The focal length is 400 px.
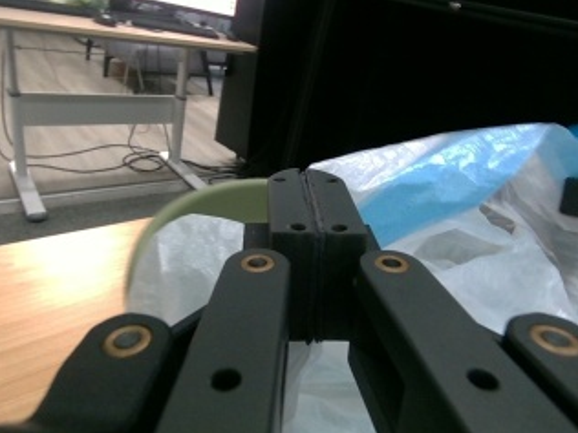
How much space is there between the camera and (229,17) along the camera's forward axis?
5.927 feet

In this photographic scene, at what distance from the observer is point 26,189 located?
160.6 centimetres

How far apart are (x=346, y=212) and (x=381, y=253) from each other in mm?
17

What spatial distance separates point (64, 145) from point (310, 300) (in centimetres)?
238.9

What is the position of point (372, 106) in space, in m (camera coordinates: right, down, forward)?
(0.314, -0.415, 1.509)

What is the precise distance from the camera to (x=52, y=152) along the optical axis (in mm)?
2003

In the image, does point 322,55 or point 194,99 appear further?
point 194,99

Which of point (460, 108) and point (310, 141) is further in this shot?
point (310, 141)

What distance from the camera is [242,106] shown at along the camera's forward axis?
1.94 metres

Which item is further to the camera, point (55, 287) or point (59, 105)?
point (59, 105)

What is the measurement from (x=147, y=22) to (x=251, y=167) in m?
0.84

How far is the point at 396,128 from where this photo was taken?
1443 millimetres

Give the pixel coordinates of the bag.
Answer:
(476, 225)

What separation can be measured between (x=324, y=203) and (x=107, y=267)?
428 millimetres

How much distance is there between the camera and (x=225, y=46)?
1599 millimetres

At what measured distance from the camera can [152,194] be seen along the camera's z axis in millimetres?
1892

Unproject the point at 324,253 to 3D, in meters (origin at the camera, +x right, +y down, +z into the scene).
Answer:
(0.008, 0.008, 0.088)

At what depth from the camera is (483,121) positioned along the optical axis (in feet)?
3.89
